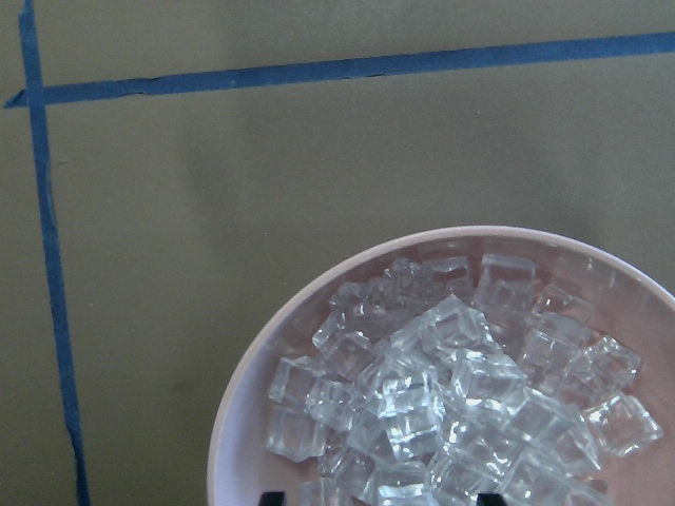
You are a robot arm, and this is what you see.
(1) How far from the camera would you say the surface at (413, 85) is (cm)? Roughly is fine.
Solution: about 26 centimeters
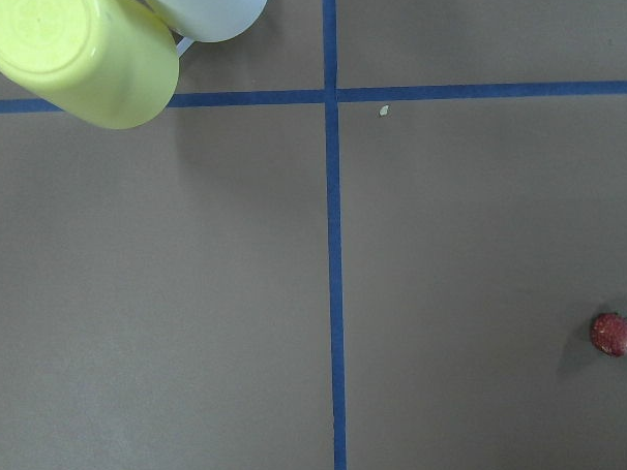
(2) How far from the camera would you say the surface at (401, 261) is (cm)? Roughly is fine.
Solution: about 37 centimeters
